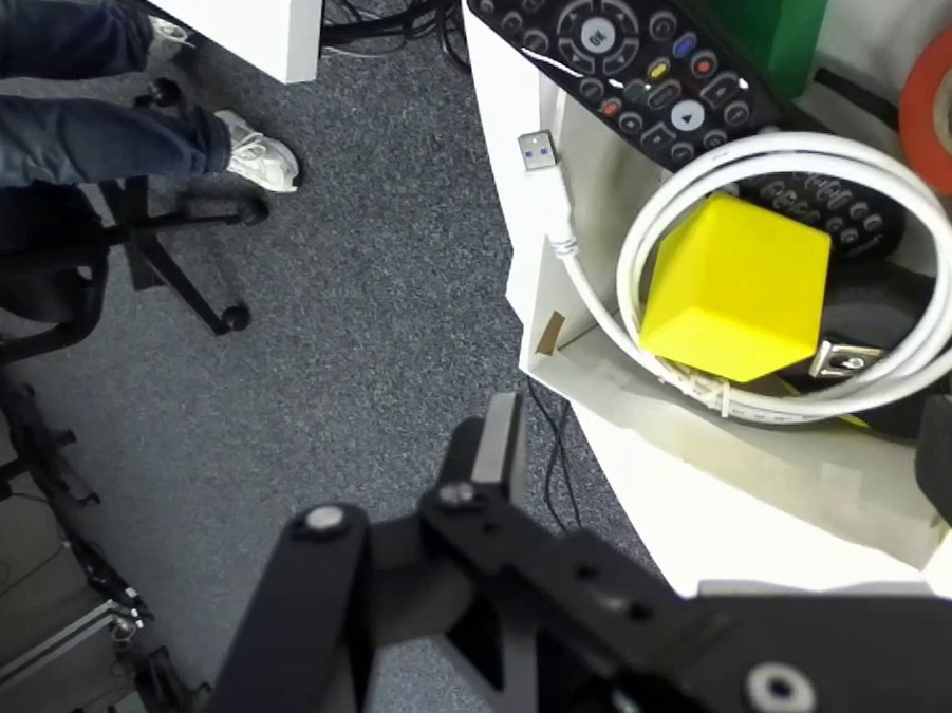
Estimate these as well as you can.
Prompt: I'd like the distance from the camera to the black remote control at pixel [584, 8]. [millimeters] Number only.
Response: 209

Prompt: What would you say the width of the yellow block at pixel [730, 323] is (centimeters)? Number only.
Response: 6.3

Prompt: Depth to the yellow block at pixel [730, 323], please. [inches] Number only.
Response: 9.7

